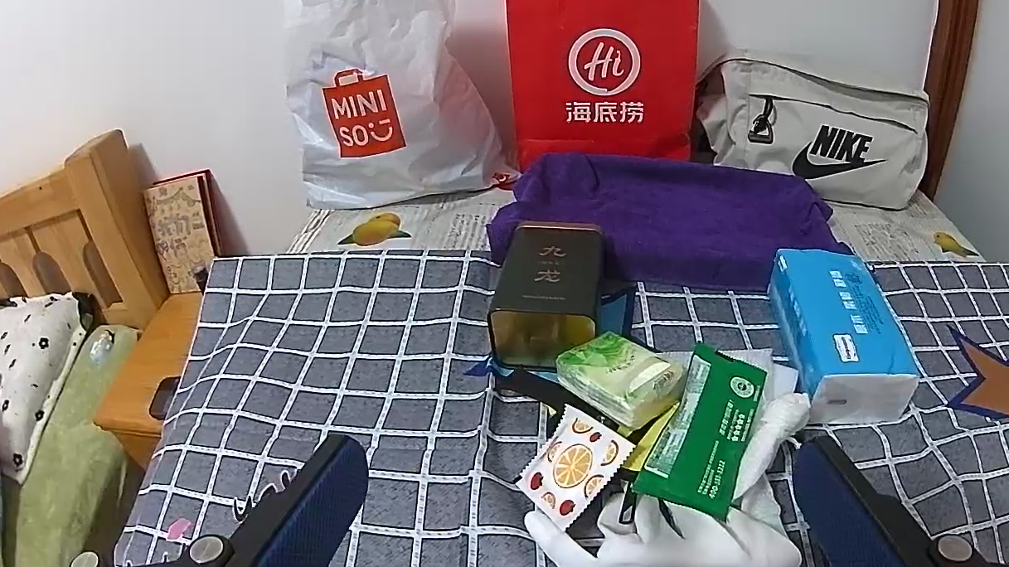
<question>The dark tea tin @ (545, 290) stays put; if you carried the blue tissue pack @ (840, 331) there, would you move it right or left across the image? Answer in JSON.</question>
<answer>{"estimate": "left"}</answer>
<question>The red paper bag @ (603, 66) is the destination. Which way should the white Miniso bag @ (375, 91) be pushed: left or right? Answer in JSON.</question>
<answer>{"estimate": "right"}</answer>
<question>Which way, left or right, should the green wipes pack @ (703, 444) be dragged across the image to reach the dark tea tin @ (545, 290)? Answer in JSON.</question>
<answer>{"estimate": "left"}</answer>
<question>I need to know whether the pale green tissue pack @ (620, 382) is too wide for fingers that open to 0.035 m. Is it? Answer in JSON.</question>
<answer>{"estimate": true}</answer>
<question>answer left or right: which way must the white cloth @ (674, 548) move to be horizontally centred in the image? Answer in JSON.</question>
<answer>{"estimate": "left"}</answer>
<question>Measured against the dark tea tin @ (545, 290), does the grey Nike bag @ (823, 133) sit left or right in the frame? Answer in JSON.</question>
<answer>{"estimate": "right"}</answer>
